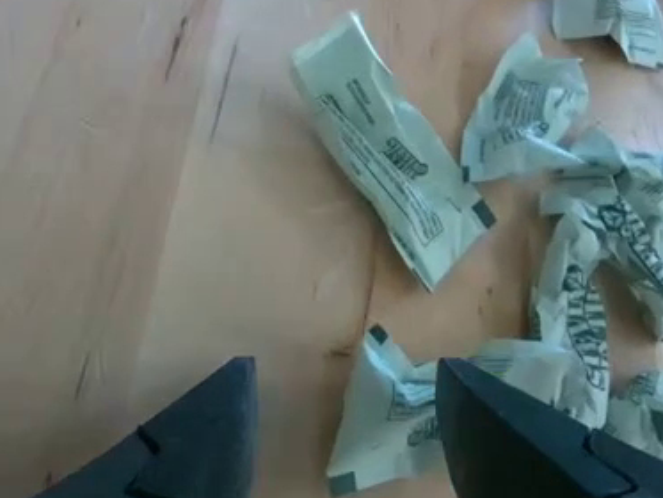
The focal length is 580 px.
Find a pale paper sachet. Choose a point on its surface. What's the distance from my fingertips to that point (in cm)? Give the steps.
Where the fingertips would meet: at (361, 389), depth ≈ 10.9 cm
Pale paper sachet: at (384, 144), depth ≈ 13.3 cm
Ahead = object depth − fingertip depth = 13.3 − 10.9 = 2.4 cm
Right of the fingertips ≈ 0.8 cm
Down from the fingertips ≈ -5.2 cm
Distance = √(ahead² + right² + down²) = √(2.4² + 0.8² + (-5.2)²) = 5.8 cm
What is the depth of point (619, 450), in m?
0.069
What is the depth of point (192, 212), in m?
0.116
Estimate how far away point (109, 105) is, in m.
0.116
